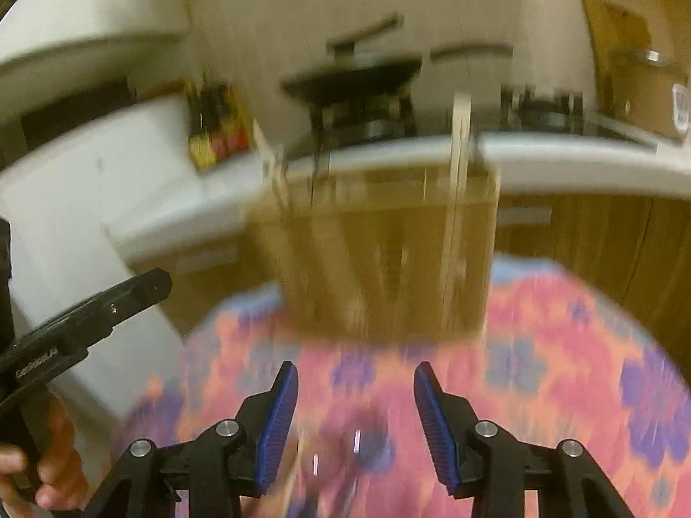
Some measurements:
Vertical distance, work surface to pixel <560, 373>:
0.0 cm
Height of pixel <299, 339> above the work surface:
0.0 cm
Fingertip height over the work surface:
10.4 cm
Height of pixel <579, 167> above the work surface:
9.0 cm
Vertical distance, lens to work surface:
21.5 cm
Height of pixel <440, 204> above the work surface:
13.4 cm
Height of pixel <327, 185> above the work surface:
12.9 cm
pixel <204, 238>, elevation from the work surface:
4.9 cm
